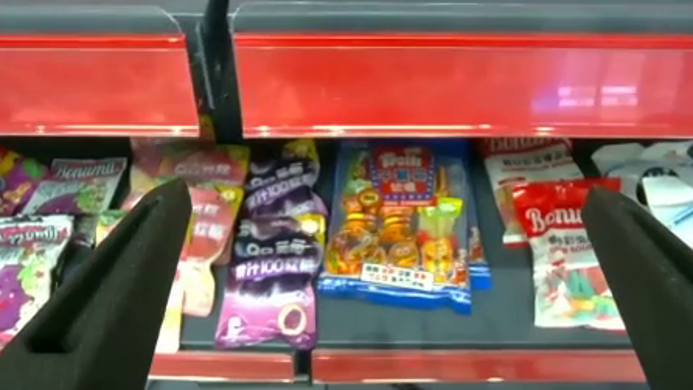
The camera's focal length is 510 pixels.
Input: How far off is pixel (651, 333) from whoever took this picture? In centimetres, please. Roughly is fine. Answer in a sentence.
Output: Seen from the camera, pixel (651, 333) lies at a depth of 10 cm.
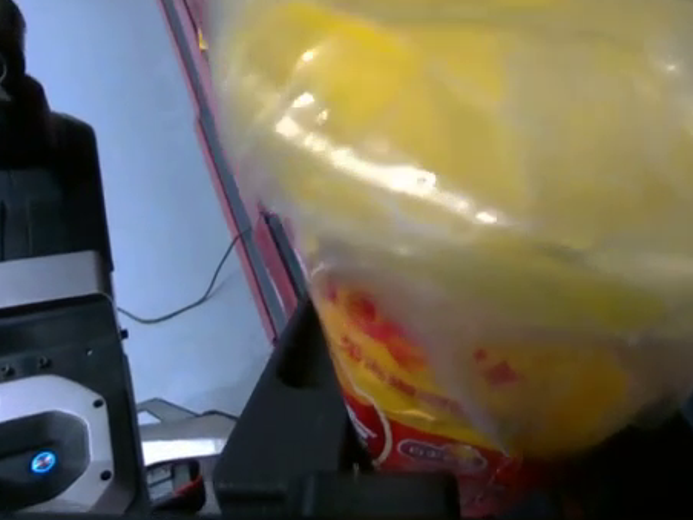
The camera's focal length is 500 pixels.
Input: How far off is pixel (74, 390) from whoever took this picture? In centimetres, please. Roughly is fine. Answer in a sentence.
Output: Seen from the camera, pixel (74, 390) lies at a depth of 57 cm.
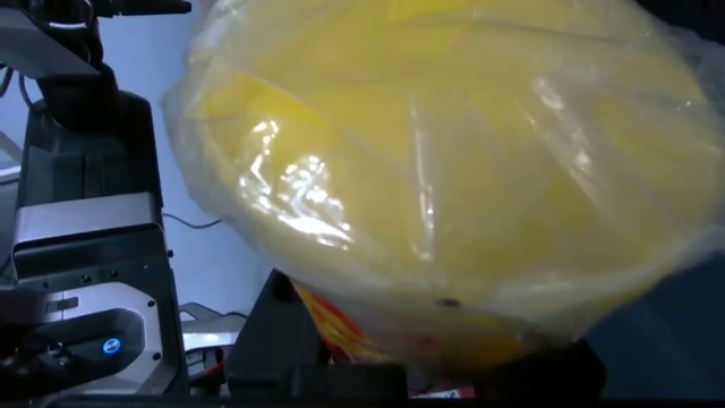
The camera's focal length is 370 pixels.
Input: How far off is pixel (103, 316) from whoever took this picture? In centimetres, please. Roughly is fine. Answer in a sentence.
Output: Seen from the camera, pixel (103, 316) lies at a depth of 52 cm.
